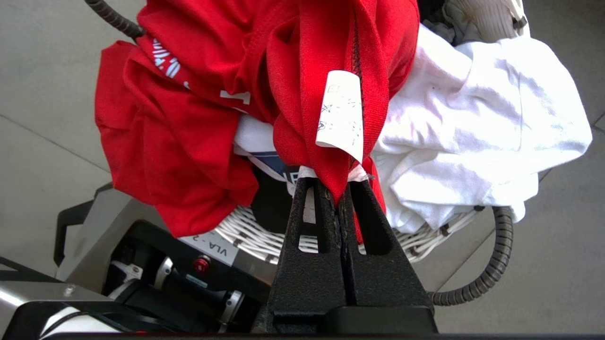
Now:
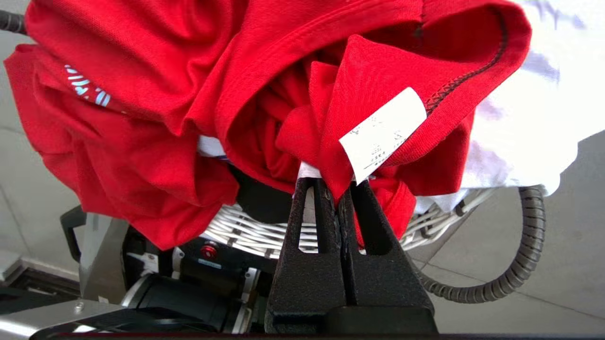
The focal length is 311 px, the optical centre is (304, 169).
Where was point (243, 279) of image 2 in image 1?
[223, 307]
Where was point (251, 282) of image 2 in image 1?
[230, 311]
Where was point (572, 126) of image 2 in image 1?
[532, 159]
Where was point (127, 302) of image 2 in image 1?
[114, 297]
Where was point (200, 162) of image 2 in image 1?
[233, 156]
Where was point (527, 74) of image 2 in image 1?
[500, 115]
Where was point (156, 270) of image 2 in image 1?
[138, 284]
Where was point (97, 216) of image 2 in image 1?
[101, 215]
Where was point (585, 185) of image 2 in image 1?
[559, 263]
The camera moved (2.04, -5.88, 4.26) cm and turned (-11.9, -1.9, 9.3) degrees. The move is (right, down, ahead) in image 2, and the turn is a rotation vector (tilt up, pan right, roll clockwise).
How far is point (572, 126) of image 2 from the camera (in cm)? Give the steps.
Same point in image 1: (532, 159)
Lens distortion: small
With the camera's turn undone = (532, 159) rotated by (11.9, 1.9, -9.3) degrees = (548, 51)
Parallax in y = 51 − 126 = -75 px
Pixels from centre = 51 − 169 = -118 px
Depth = (focal length × move down − pixels from centre × move ahead) / parallax = (311 × (-5.88) − (-118) × 4.26) / (-75) = (-1828.68 − (-502.68)) / (-75) = -1326 / (-75) = 17.7 cm
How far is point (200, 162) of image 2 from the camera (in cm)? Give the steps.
Same point in image 1: (233, 156)
Lens distortion: small
With the camera's turn undone = (233, 156) rotated by (11.9, 1.9, -9.3) degrees = (236, 102)
Parallax in y = 102 − 162 = -60 px
Pixels from centre = 102 − 169 = -67 px
Depth = (focal length × move down − pixels from centre × move ahead) / parallax = (311 × (-5.88) − (-67) × 4.26) / (-60) = (-1828.68 − (-285.42)) / (-60) = -1543.26 / (-60) = 25.7 cm
